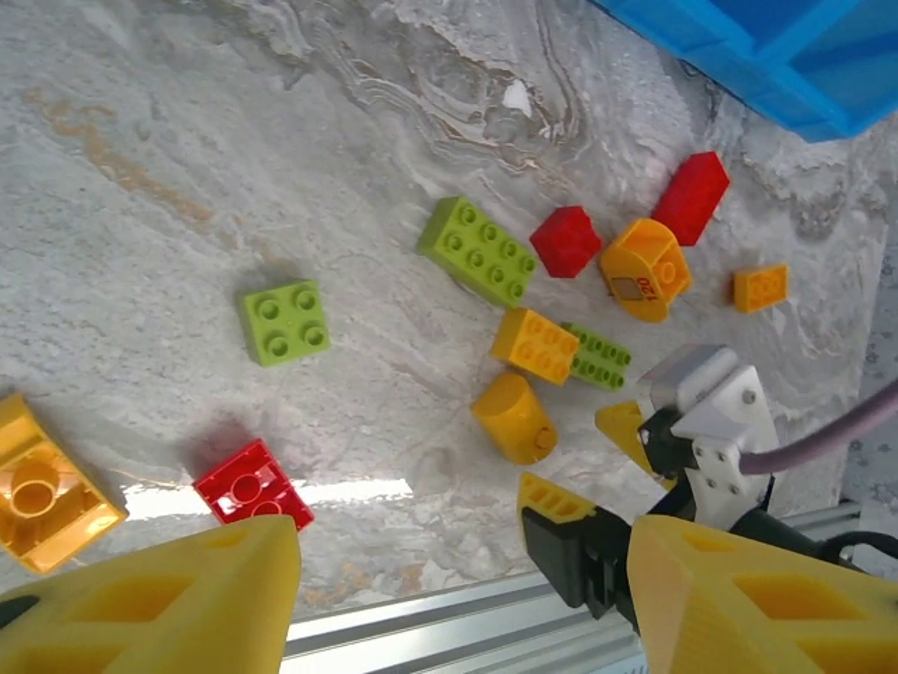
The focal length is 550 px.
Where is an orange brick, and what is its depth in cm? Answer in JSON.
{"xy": [42, 492], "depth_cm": 19.4}
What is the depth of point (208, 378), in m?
0.238
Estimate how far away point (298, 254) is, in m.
0.254
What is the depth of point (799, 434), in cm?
57.6
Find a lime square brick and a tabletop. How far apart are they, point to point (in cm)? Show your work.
Lime square brick: pixel (285, 320), depth ≈ 23.5 cm
Tabletop: pixel (169, 169), depth ≈ 22.0 cm
Gap in the image plane ≈ 7.4 cm
Depth gap = 23.5 − 22.0 = 1.5 cm
Straight-line distance = √(gap in the image plane² + depth gap²) = √(7.4² + 1.5²) = 7.6 cm
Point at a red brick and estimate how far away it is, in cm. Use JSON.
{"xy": [253, 485], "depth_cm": 23.3}
